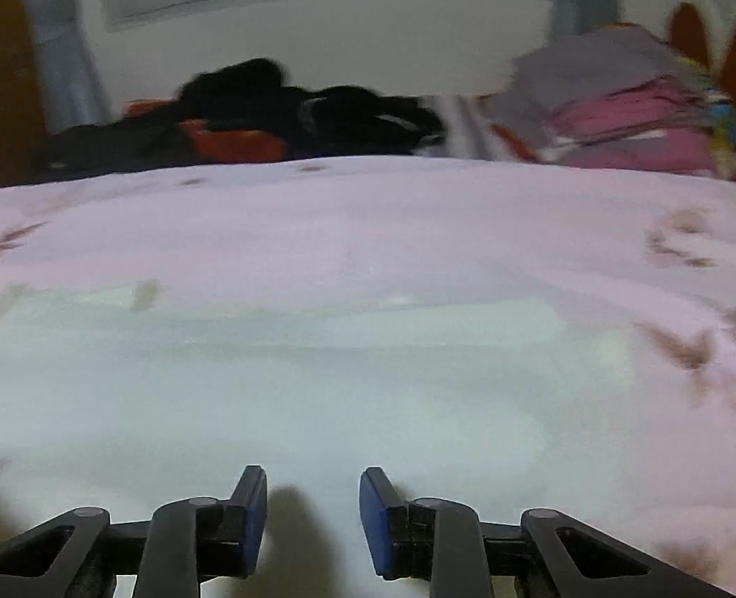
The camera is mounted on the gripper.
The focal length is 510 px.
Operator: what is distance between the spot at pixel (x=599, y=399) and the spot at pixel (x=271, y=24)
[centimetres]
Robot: approximately 177.9cm
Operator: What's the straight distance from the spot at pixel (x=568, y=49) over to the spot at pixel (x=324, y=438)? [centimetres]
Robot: approximately 151.6cm
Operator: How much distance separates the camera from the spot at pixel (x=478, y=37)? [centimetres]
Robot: approximately 160.7cm
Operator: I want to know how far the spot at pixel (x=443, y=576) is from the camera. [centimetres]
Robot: approximately 6.8cm
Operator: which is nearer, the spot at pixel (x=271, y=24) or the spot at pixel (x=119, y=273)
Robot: the spot at pixel (x=119, y=273)
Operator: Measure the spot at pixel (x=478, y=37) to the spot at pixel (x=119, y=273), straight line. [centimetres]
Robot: approximately 166.6cm
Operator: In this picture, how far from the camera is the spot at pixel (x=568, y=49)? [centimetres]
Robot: approximately 133.1cm
